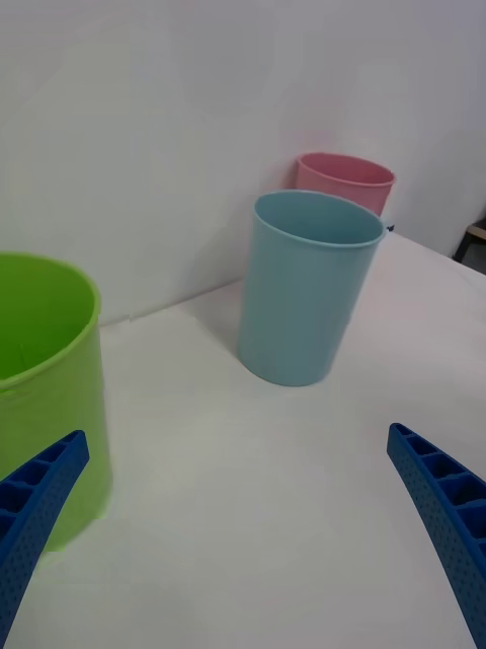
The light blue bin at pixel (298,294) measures 14.5 centimeters across.
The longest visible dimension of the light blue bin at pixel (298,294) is 26.8 centimeters.
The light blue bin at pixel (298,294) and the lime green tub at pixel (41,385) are 30.0 centimeters apart.
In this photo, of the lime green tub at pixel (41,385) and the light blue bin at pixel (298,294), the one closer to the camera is the lime green tub.
